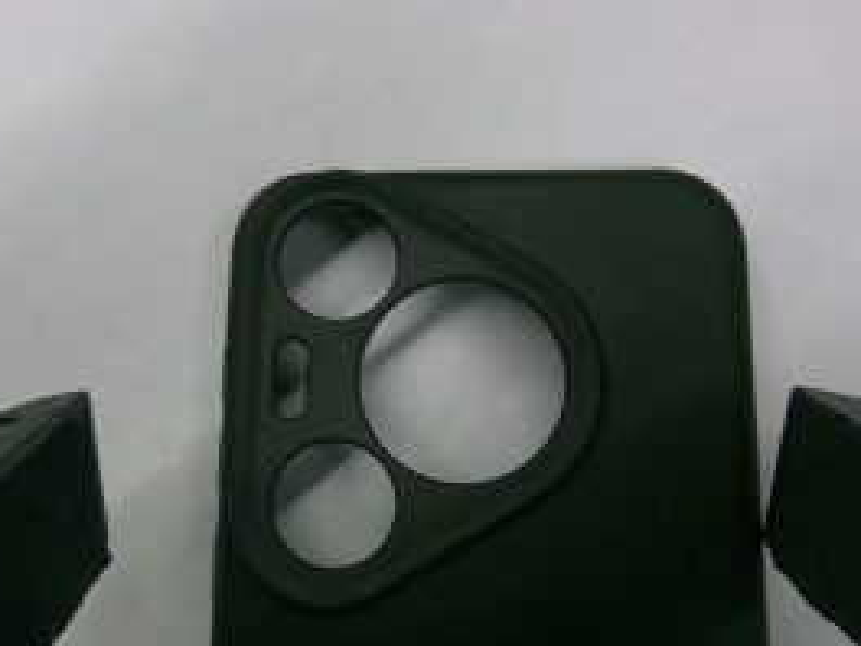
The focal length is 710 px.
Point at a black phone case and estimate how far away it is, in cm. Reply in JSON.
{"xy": [543, 628], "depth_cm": 10.2}
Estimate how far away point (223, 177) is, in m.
0.127
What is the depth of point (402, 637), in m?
0.104
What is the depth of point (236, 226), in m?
0.126
